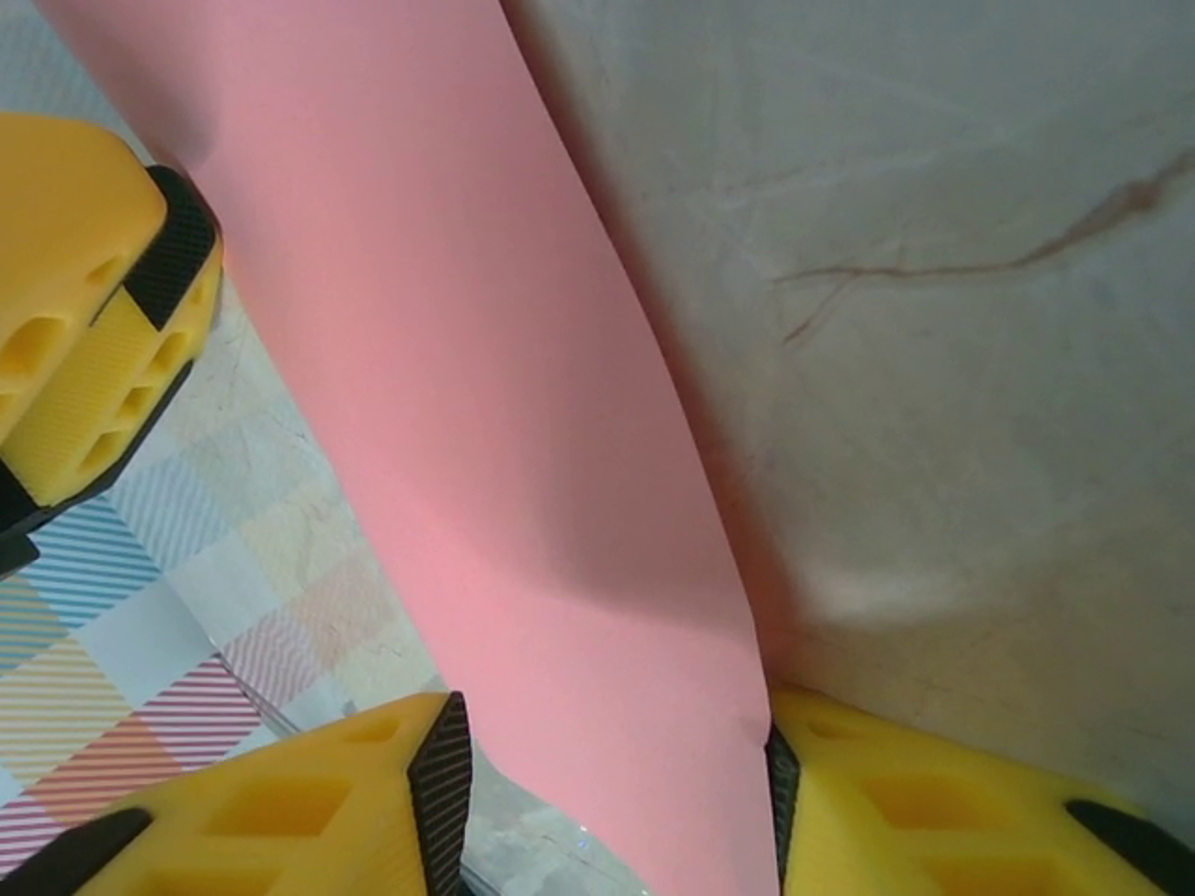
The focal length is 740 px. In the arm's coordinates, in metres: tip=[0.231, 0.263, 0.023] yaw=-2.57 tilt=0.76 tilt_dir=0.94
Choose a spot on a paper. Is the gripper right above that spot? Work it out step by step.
Paper: pixel (506, 430)
Going straight down, the gripper lands at: (658, 664)
Offset right in the image ≈ -0.027 m
Offset up in the image ≈ 0.027 m
Image right, in the arm's axes = (cos(yaw), sin(yaw)) = (cos(-2.57), sin(-2.57)) = (-0.841, -0.541)
Image up, in the arm's axes = (-sin(yaw), cos(yaw)) = (0.541, -0.841)
Move = offset right · image right + offset up · image up = -0.027 · (-0.841, -0.541) + 0.027 · (0.541, -0.841) = (0.037, -0.008) m
New position = tip + move = (0.231, 0.263) + (0.037, -0.008) = (0.268, 0.255) m
Distance to move = √(0.037² + (-0.008)²) = 0.038 m
Lined up (within 0.02 m)? 0.038 ≥ 0.02, so no
